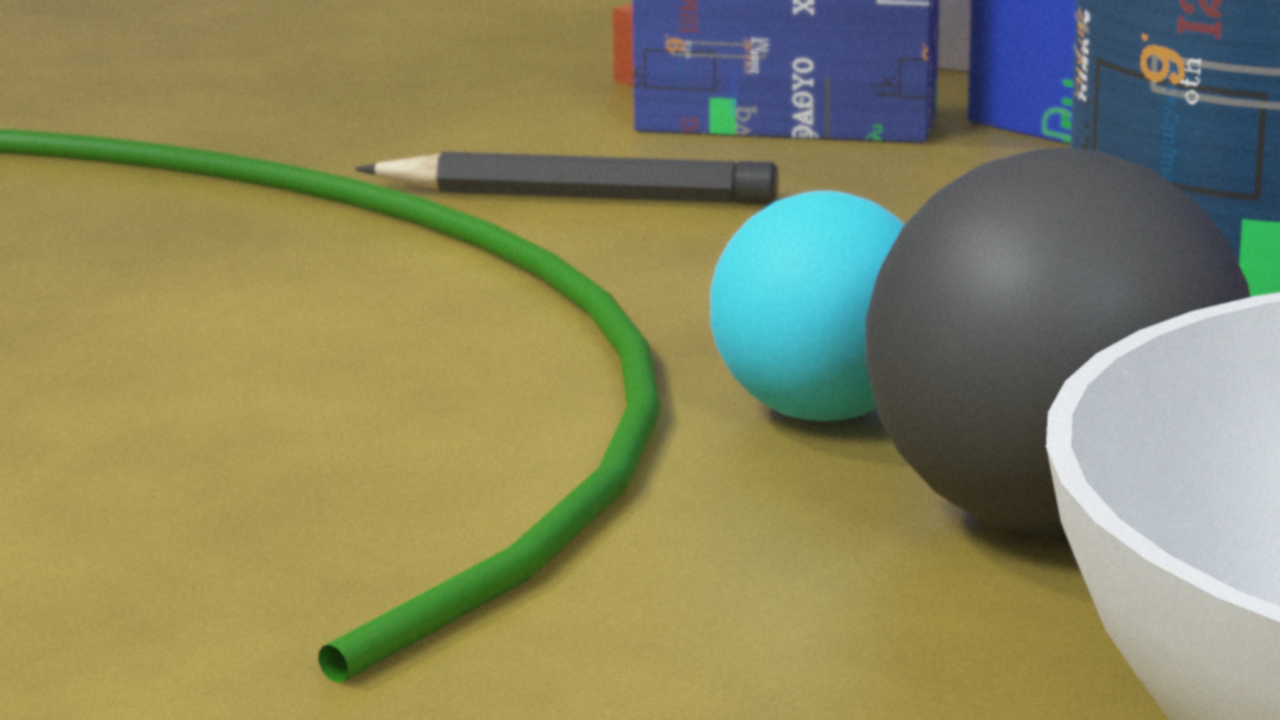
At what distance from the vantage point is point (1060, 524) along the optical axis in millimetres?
419

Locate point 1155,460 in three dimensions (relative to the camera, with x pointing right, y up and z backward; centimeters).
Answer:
(7.1, -1.4, -37.8)

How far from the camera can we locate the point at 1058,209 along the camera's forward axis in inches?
16.08

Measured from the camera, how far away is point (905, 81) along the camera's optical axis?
641 mm

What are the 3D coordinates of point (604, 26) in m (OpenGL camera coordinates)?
(-0.010, 0.092, -0.760)

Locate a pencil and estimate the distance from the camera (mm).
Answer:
(587, 177), 604 mm

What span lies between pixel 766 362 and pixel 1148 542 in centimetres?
15.6

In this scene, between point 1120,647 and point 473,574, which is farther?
point 473,574

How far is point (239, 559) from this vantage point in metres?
0.432

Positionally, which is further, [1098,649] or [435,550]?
[435,550]

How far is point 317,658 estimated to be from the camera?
39.9 centimetres

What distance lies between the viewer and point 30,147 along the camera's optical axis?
2.112 ft

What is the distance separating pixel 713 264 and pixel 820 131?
0.095 metres

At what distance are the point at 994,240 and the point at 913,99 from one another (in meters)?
0.238

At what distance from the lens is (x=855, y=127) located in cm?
64.8

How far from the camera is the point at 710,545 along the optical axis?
435 mm

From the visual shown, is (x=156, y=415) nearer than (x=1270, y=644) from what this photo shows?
No

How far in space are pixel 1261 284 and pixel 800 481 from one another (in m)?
0.095
